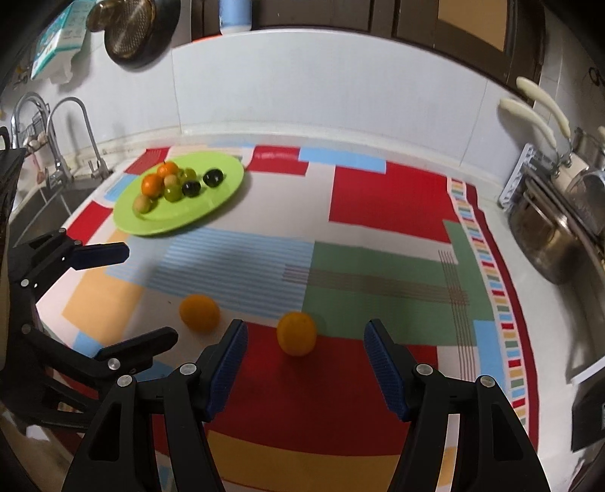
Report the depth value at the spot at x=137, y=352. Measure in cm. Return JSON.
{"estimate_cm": 9.4}
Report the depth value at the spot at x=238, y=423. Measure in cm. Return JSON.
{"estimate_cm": 13.6}
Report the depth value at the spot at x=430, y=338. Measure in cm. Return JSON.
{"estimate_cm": 18.8}
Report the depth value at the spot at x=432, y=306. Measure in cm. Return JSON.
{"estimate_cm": 21.1}
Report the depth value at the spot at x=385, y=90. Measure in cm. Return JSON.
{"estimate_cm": 29.3}
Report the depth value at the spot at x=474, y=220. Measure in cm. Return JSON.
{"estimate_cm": 31.7}
